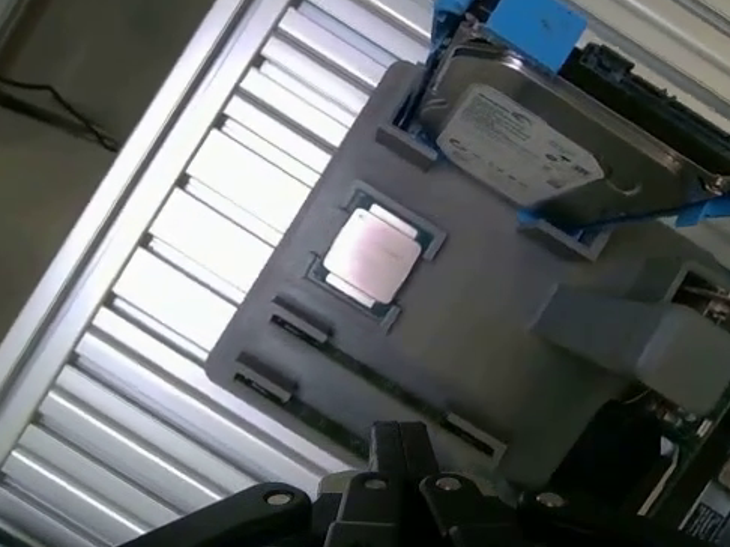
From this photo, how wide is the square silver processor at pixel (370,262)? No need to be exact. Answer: about 41 millimeters
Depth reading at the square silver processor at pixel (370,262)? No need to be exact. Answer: about 313 millimeters
